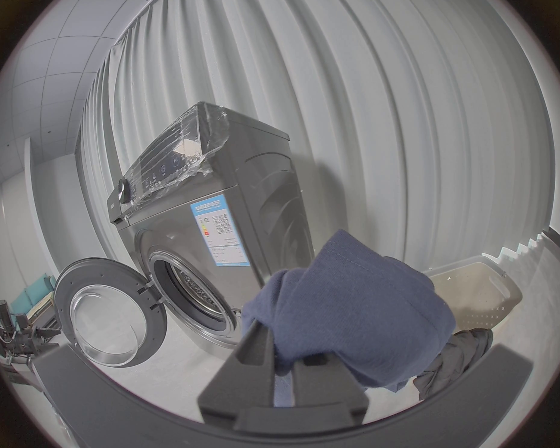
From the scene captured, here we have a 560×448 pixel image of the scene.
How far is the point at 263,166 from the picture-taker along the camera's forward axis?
0.970ft

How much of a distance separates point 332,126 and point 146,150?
61.5 cm

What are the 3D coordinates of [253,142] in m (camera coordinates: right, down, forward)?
(-0.049, -0.152, 0.269)

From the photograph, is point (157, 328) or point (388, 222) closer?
point (157, 328)

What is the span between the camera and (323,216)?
0.76 meters

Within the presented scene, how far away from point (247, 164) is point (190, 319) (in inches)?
22.50

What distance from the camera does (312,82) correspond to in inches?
19.69

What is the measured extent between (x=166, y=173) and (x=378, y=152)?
0.73 meters

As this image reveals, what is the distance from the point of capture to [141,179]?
0.776ft

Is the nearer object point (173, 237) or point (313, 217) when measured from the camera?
point (173, 237)

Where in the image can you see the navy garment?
(357,312)

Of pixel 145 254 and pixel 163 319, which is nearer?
pixel 145 254

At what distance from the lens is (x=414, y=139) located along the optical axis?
19.08 inches

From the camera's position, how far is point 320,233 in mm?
773

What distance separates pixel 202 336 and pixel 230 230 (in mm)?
560

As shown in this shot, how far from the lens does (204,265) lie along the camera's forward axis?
0.879ft

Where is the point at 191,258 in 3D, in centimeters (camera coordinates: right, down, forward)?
(-17.7, 6.9, 28.3)

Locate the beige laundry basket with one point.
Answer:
(472,293)

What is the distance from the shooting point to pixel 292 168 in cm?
48.9
